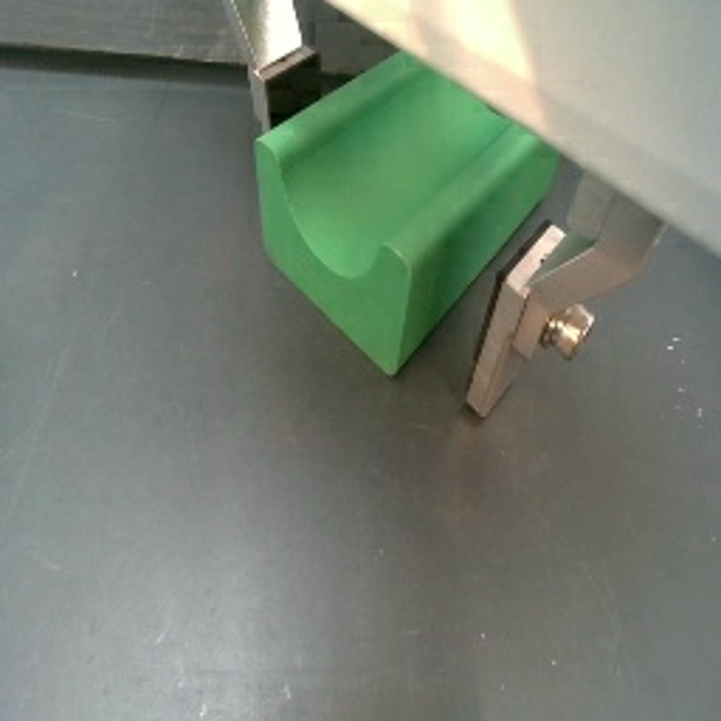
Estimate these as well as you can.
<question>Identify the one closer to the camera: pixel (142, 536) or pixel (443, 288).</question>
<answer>pixel (142, 536)</answer>
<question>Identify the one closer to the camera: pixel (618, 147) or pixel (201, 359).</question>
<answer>pixel (618, 147)</answer>
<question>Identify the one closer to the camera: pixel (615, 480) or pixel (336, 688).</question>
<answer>pixel (336, 688)</answer>
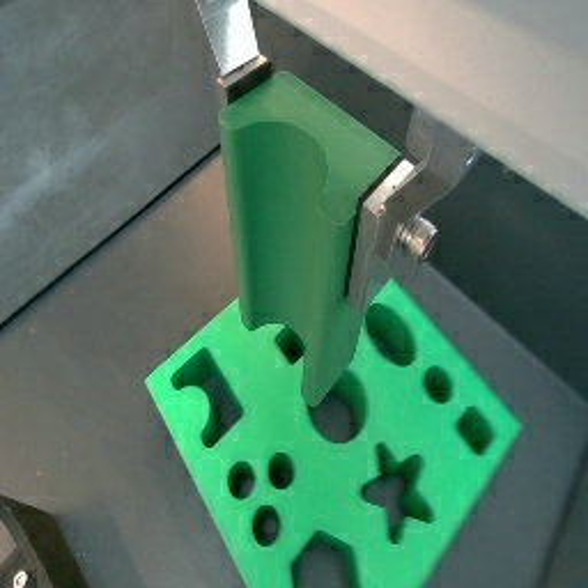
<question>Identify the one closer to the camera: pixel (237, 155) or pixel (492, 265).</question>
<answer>pixel (237, 155)</answer>
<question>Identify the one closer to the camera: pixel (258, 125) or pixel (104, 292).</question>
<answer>pixel (258, 125)</answer>
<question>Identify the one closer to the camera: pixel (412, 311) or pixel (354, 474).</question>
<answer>pixel (354, 474)</answer>
